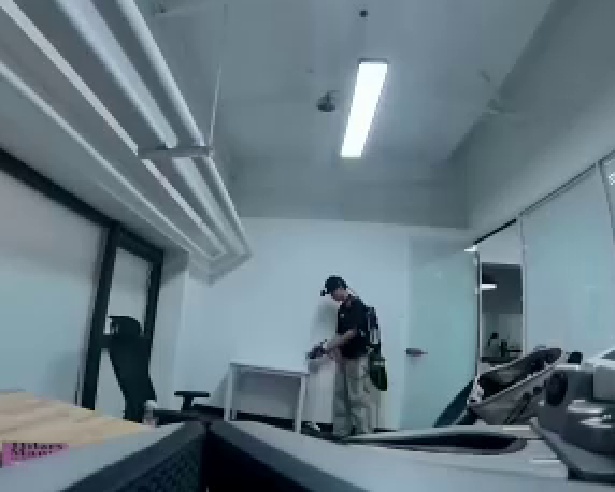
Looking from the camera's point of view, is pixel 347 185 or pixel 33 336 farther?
pixel 347 185

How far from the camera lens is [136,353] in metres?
1.805

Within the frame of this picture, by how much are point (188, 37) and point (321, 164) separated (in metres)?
2.492

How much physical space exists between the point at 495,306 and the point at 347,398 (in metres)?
2.255

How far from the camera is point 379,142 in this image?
4023 mm

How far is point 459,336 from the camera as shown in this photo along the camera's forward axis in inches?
153.19

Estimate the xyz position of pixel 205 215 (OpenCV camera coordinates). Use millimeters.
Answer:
(-848, -265, 2640)

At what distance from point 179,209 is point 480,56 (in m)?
2.970

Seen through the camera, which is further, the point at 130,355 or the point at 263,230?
the point at 263,230

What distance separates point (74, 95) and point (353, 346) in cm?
321.0

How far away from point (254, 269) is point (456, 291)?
2.508m

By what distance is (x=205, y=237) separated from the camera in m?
3.241

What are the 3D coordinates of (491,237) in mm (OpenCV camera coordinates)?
(2377, -127, 4197)

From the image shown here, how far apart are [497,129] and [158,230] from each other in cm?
369.4

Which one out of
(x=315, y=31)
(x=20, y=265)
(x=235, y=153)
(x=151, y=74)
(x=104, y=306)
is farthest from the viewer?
(x=235, y=153)

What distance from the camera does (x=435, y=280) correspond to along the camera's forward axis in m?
4.085

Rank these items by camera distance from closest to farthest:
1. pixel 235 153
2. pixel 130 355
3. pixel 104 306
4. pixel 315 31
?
1. pixel 130 355
2. pixel 104 306
3. pixel 315 31
4. pixel 235 153

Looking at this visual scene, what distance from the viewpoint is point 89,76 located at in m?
0.986

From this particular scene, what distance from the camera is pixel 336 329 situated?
3.587 meters

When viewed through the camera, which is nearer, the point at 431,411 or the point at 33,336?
the point at 33,336

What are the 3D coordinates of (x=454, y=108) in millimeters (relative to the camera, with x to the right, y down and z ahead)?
(1616, -1446, 3420)

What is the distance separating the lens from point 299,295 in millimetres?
3851

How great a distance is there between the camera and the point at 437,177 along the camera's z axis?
455.9 centimetres
